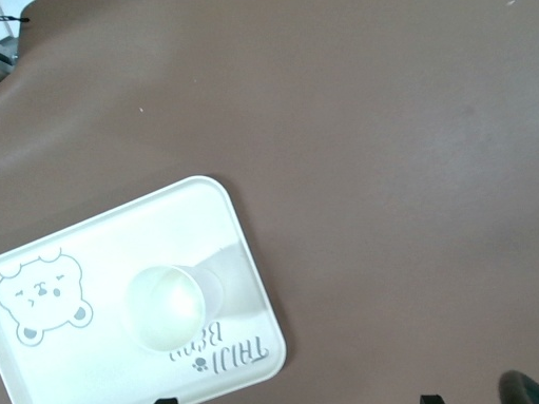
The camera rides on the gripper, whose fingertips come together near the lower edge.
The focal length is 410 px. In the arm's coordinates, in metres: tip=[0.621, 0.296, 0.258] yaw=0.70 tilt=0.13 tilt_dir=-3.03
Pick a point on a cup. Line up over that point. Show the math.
Cup: at (170, 300)
Going straight down, the gripper lands at: (339, 300)
Offset right in the image ≈ -0.174 m
Offset up in the image ≈ 0.001 m
Image right, in the arm's axes = (cos(yaw), sin(yaw)) = (cos(0.70), sin(0.70)) = (0.765, 0.644)
Image up, in the arm's axes = (-sin(yaw), cos(yaw)) = (-0.644, 0.765)
Move = offset right × image right + offset up × image up = -0.174 × (0.765, 0.644) + 0.001 × (-0.644, 0.765) = (-0.134, -0.111) m
Goal = tip + move = (0.621, 0.296) + (-0.134, -0.111) = (0.487, 0.185) m
Distance to move = √((-0.134)² + (-0.111)²) = 0.174 m
Already lined up (within 0.02 m)? 0.174 ≥ 0.02, so no
